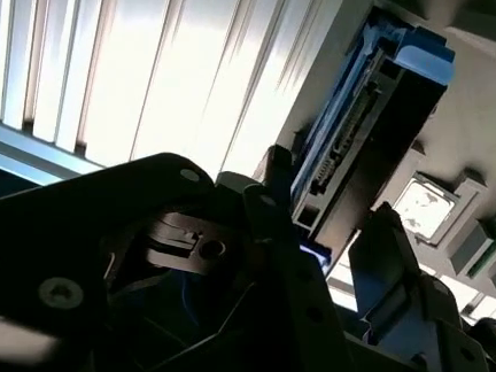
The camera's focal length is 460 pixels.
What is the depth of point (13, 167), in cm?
33.8
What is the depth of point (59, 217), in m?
0.080
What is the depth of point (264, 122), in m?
0.305
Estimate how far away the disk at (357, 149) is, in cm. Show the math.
Physical size ~ 7.5 cm
Edges: (312, 239), (419, 28)
Apparent size = sqrt((419 - 312)**2 + (239 - 28)**2) = 237 px
Distance = focal length * physical size / apparent size = 460 * 7.5 / 237 = 14.6 cm
